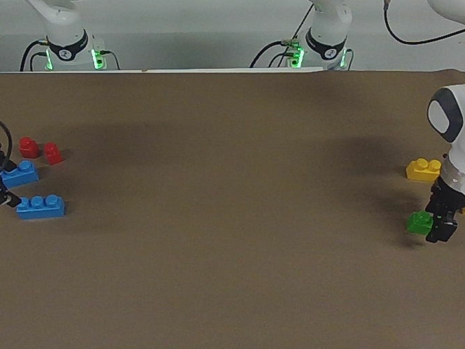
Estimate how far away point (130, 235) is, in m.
0.942
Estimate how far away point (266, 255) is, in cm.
92.1
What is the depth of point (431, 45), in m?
2.023
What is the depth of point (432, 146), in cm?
109.8
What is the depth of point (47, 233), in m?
0.940
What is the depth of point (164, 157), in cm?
106.5
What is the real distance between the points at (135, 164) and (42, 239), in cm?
27.3
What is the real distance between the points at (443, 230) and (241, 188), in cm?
43.1
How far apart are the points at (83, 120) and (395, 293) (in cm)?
85.4
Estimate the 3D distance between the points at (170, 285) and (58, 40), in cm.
79.6
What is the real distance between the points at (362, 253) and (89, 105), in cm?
78.7
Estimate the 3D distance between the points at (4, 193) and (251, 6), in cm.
139.9
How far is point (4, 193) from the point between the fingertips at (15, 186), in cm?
7.3
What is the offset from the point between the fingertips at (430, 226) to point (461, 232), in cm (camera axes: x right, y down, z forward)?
7.6, 1.6, 1.3
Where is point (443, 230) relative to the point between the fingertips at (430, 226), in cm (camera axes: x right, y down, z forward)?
-3.1, -0.9, -10.2
